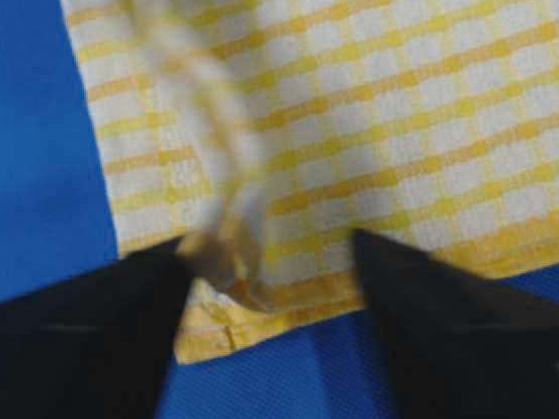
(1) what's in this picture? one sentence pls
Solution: Two blurry dark gripper fingers are at a white cloth with yellow stripes, which lies on a blue surface.
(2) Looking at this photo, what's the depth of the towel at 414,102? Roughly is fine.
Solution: 184 millimetres, roughly.
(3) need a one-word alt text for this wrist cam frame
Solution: Cloth
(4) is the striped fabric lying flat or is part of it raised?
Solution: Most of it lies flat, but a blurry part on the left is raised in a fold.
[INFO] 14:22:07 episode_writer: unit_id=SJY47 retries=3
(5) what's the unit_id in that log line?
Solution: The unit_id is SJY47.
